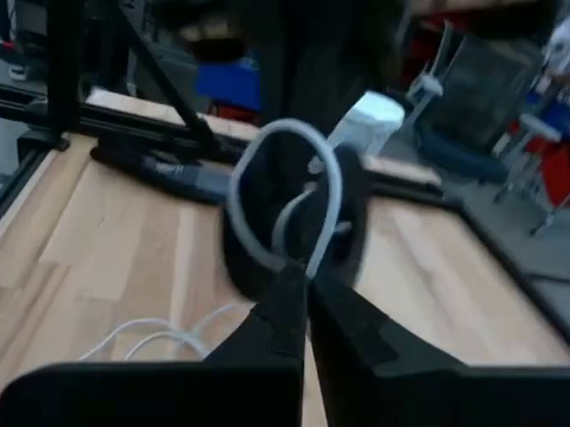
- camera-nearest of the spot at pixel [5, 138] and the spot at pixel [337, 59]: spot at pixel [337, 59]
- camera-nearest of the spot at pixel [124, 107] and the spot at pixel [246, 27]: spot at pixel [246, 27]
- camera-nearest of the spot at pixel [120, 279] and the spot at pixel [569, 96]: spot at pixel [120, 279]
- the spot at pixel [206, 142] camera range (mm): 616
- point-to-point distance the spot at pixel [206, 142]–the spot at pixel [5, 138] (mm): 1610
